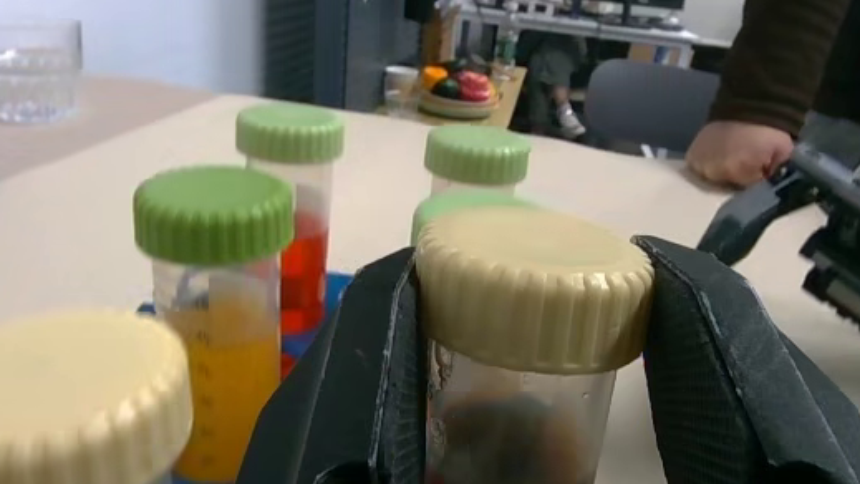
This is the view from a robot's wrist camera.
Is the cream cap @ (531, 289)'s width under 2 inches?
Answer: Yes.
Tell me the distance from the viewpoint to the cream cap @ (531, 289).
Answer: It's 7.7 centimeters away.
